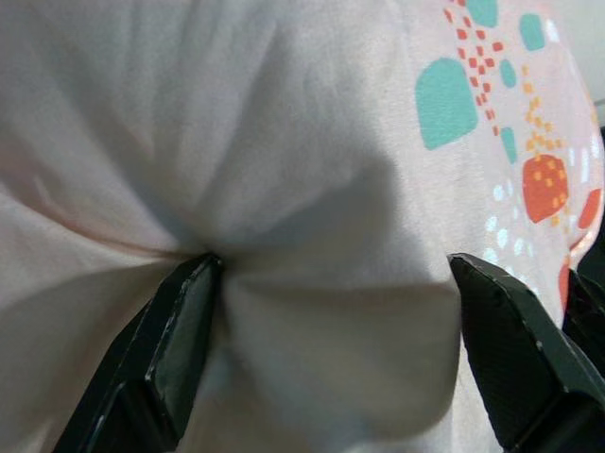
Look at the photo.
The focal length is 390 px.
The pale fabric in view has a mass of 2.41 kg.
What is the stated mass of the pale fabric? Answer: 2.41 kg
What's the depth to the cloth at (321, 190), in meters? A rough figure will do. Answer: ~0.08 m
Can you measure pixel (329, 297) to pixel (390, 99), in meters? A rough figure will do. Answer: ~0.05 m
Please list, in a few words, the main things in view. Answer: Patterned pale fabric, two black gripper fingers
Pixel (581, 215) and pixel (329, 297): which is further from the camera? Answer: pixel (581, 215)
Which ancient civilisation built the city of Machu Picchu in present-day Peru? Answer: Machu Picchu was built by the Inca civilisation.
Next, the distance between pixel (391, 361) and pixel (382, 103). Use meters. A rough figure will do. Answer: ~0.06 m
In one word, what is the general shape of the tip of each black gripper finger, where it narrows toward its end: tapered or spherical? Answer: Tapered
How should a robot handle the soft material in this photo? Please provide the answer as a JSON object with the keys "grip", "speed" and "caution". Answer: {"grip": "gentle pinch on a fold", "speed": "slow", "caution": "avoid snagging or tearing the material"}
